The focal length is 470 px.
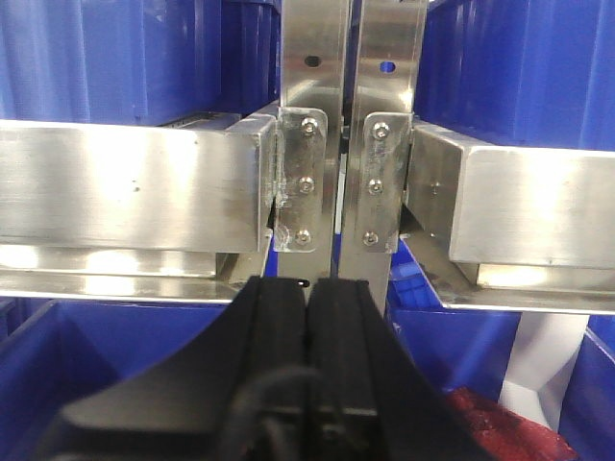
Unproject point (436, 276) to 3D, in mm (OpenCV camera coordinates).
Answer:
(98, 47, 330)

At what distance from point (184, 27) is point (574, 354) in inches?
34.48

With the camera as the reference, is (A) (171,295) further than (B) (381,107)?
No

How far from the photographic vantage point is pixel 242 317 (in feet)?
0.300

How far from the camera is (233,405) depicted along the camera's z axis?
0.214 ft

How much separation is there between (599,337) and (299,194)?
0.767 m

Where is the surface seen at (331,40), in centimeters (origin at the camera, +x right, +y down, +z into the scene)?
(2.6, -12.3, 34.8)

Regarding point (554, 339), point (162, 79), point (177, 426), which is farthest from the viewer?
point (554, 339)

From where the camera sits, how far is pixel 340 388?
74 millimetres

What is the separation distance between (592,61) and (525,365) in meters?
0.779

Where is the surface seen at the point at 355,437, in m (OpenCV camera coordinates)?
(0.008, 0.033, 0.068)

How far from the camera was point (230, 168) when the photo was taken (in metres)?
0.249

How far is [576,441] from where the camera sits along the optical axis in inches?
33.09

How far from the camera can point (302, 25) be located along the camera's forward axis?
345mm

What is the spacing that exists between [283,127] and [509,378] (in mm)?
836

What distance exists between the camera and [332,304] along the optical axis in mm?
100

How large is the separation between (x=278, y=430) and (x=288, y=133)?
30.5 cm

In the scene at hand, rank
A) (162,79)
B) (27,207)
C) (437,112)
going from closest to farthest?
(27,207)
(162,79)
(437,112)

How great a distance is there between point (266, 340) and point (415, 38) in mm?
326

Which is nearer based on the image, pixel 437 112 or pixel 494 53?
pixel 494 53

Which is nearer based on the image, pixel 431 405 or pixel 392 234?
pixel 431 405

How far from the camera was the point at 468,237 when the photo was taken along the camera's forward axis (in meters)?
0.268

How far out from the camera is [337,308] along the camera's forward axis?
98 mm
